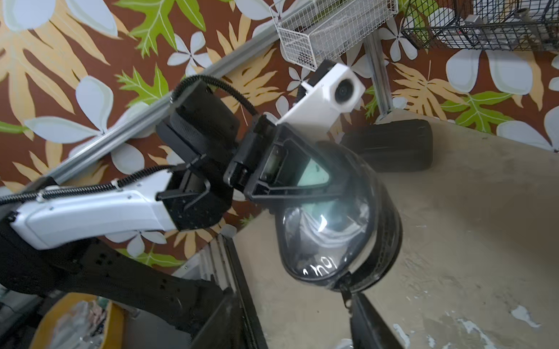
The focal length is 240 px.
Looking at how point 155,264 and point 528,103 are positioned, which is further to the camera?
point 155,264

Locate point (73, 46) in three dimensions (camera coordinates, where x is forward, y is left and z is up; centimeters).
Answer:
(50.2, 40.8, 23.8)

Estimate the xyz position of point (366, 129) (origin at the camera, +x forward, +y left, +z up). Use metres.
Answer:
(0.715, -0.264, 0.127)

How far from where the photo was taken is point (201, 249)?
0.811 metres

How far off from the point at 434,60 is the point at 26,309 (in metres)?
1.760

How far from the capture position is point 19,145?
53.3 centimetres

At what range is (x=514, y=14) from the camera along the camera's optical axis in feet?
1.286

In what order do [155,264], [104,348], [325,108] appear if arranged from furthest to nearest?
[155,264], [104,348], [325,108]

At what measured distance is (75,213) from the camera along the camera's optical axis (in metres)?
0.301

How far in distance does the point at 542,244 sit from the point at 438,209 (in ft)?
0.548

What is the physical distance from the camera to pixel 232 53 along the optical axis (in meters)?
0.595

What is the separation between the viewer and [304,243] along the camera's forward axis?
16.8 centimetres

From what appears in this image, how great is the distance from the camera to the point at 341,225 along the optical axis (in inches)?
6.07

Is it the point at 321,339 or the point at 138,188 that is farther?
the point at 321,339

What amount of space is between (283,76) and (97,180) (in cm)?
53.5

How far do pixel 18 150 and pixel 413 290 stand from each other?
2.728 feet

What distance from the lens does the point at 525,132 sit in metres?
0.519

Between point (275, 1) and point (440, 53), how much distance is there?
0.440 meters

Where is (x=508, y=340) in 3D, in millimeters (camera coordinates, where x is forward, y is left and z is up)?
(337, -335, -225)

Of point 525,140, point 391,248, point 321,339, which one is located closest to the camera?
point 391,248

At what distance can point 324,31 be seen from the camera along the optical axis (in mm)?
516

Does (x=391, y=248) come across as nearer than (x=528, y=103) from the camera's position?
Yes

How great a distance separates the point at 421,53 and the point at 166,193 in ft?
2.333
